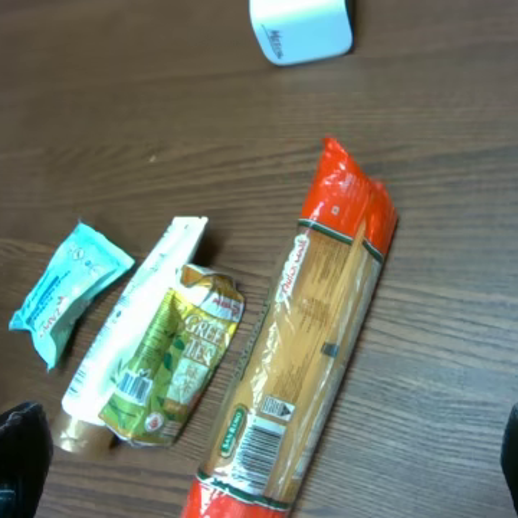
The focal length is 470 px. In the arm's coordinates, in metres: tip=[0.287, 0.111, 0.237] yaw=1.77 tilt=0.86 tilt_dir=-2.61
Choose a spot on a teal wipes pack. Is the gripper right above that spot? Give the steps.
Teal wipes pack: at (88, 264)
Where the gripper would land: (407, 436)
Error right in the image: about -0.274 m
Error up in the image: about 0.150 m
Image right, in the arm's axes = (cos(yaw), sin(yaw)) = (cos(1.77), sin(1.77)) = (-0.198, 0.980)
Image up, in the arm's axes = (-sin(yaw), cos(yaw)) = (-0.980, -0.198)
Move = error right * image right + error up * image up = -0.274 * (-0.198, 0.980) + 0.150 * (-0.980, -0.198) = (-0.093, -0.298) m
Goal = tip + move = (0.287, 0.111) + (-0.093, -0.298) = (0.194, -0.187) m
Length of the move = sqrt((-0.093)^2 + (-0.298)^2) = 0.312 m
Lined up (within 0.02 m)? 0.312 >= 0.02, so no
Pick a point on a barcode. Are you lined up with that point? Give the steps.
Barcode: at (261, 441)
Where the gripper would land: (407, 436)
Error right in the image: about -0.084 m
Error up in the image: about -0.002 m
Image right, in the arm's axes = (cos(yaw), sin(yaw)) = (cos(1.77), sin(1.77)) = (-0.198, 0.980)
Image up, in the arm's axes = (-sin(yaw), cos(yaw)) = (-0.980, -0.198)
Move = error right * image right + error up * image up = -0.084 * (-0.198, 0.980) + (-0.002) * (-0.980, -0.198) = (0.019, -0.082) m
Goal = tip + move = (0.287, 0.111) + (0.019, -0.082) = (0.306, 0.029) m
Length of the move = sqrt(0.019^2 + (-0.082)^2) = 0.084 m
Lined up (within 0.02 m)? 0.084 >= 0.02, so no
